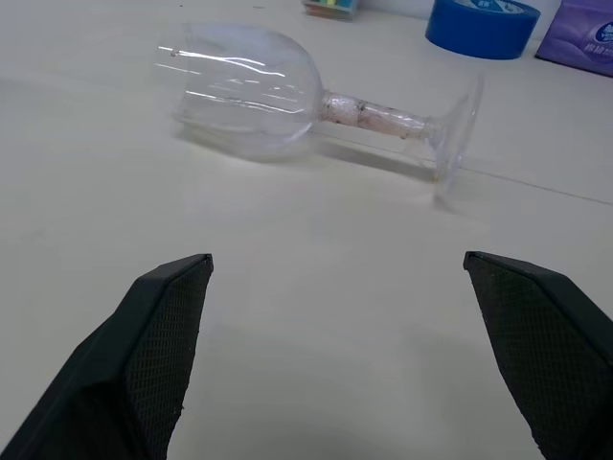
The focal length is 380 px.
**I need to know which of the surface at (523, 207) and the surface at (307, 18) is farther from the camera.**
The surface at (307, 18)

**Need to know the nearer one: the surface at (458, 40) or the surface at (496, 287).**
The surface at (496, 287)

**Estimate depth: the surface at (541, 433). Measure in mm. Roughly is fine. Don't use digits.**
Seventy-one millimetres

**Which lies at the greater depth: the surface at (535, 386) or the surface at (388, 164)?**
The surface at (388, 164)

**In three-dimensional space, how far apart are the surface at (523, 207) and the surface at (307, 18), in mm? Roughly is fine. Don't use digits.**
Three hundred eighty millimetres

